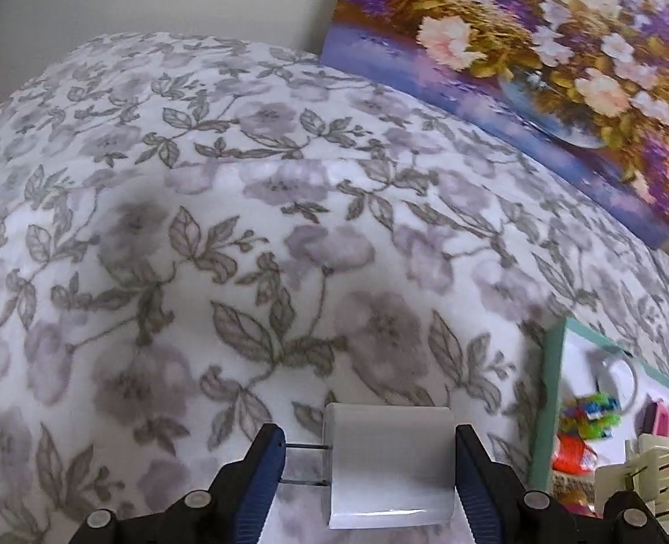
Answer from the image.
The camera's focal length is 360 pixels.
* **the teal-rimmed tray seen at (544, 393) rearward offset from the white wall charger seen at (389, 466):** 13 cm
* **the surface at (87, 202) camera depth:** 25 cm
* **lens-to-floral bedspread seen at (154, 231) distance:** 25 cm
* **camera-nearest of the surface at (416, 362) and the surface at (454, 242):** the surface at (416, 362)
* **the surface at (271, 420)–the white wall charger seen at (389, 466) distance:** 12 cm
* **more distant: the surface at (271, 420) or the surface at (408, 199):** the surface at (408, 199)
